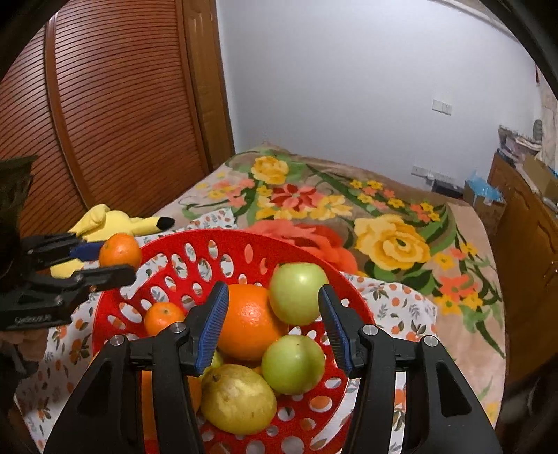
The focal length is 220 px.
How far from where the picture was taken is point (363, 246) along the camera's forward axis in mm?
692

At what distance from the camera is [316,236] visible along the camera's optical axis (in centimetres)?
74.6

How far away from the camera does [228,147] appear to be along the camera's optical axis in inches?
84.29

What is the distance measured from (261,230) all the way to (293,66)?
156.1cm

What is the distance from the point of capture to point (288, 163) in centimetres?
112.3

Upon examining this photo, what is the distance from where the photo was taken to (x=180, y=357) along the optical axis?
0.063m

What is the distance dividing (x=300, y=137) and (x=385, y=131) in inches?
31.21

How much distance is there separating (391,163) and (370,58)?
927 millimetres

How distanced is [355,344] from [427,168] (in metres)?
1.997

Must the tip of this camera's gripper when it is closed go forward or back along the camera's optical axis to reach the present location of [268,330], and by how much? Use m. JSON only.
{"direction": "forward", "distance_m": 0.044}

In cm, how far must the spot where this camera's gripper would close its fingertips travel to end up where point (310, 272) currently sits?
4.4

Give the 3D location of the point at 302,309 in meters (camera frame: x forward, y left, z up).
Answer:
(0.157, -0.022, -0.060)

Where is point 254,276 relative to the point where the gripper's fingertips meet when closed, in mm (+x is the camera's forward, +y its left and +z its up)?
(111, 23, -14)

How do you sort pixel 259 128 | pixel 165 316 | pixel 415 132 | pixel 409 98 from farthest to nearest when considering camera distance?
pixel 259 128 → pixel 415 132 → pixel 409 98 → pixel 165 316

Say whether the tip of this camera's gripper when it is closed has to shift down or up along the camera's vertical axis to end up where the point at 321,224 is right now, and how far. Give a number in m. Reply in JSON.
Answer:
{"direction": "up", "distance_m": 0.062}

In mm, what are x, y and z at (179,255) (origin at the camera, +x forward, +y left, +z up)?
(230, 108, -28)

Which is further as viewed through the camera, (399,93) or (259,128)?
(259,128)

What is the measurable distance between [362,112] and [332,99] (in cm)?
27.3

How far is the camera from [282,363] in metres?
0.135

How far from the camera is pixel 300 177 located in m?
1.072

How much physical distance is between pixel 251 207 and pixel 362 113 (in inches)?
52.27

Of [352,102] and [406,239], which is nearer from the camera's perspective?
[406,239]

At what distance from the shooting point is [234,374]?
0.128 meters

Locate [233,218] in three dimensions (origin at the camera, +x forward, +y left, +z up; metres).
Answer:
(0.830, 0.158, 0.051)

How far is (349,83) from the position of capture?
1.351 m

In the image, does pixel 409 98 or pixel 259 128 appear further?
pixel 259 128

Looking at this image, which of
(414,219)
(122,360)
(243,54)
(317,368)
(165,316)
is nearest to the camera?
(122,360)
